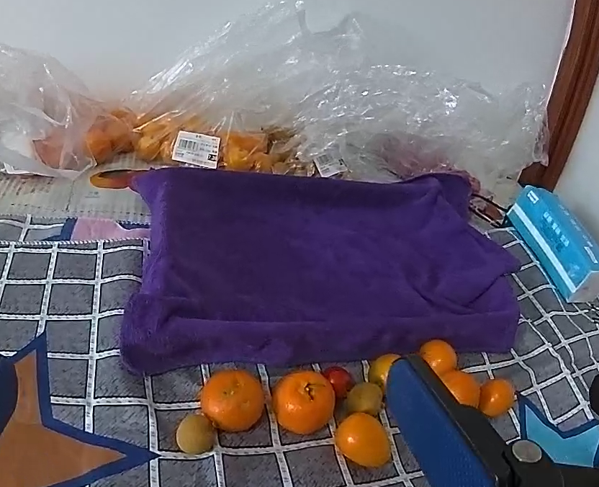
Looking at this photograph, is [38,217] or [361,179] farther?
[361,179]

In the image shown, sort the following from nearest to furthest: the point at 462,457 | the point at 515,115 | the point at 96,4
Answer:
the point at 462,457
the point at 96,4
the point at 515,115

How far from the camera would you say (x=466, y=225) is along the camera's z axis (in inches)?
18.91

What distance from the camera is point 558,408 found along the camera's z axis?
345 millimetres

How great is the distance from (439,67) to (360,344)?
1.581 ft

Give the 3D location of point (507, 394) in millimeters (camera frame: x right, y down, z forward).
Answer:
(179, 122, 325)

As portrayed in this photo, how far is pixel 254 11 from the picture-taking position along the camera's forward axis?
44.1cm

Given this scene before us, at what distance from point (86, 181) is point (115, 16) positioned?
223mm

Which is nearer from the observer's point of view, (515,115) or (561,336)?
(561,336)

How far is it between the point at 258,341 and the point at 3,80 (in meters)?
0.32

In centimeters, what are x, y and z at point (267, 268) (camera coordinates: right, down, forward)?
(-2.9, 2.3, 40.1)

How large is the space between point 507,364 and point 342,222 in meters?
0.23

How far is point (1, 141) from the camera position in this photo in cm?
37.6

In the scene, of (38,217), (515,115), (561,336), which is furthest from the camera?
(515,115)

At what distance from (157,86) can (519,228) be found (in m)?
0.50

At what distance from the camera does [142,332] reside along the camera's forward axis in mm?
273

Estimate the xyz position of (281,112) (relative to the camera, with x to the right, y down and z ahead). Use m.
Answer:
(-0.019, -0.161, 0.532)

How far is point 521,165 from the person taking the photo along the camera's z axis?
0.66m

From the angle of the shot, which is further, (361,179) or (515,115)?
(515,115)

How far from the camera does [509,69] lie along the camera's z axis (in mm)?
654

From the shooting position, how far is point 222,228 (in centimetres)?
42.2

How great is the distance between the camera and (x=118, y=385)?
0.27m

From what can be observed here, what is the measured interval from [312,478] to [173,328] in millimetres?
136
